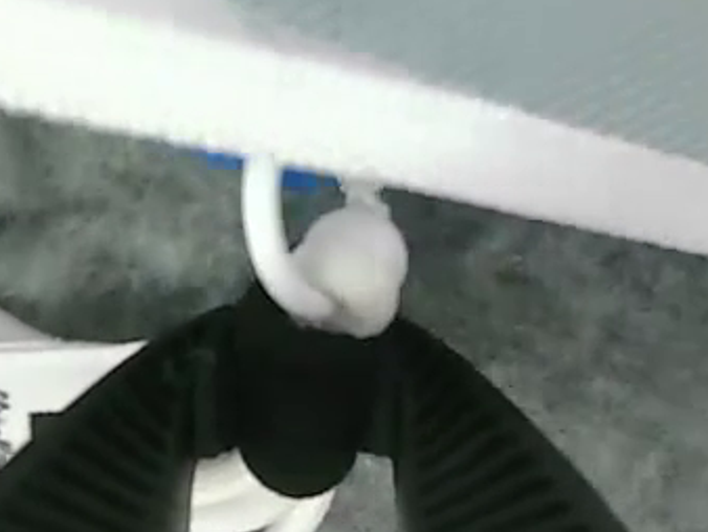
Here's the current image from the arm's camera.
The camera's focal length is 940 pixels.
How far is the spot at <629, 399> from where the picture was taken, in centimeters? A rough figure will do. 14 cm
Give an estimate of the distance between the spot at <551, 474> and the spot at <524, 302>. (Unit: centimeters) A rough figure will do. 4 cm
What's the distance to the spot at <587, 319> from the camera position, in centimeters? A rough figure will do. 13 cm
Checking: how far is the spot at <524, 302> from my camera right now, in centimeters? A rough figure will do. 13 cm
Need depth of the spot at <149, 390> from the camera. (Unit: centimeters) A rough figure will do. 11 cm
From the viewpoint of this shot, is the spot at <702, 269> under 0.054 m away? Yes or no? no
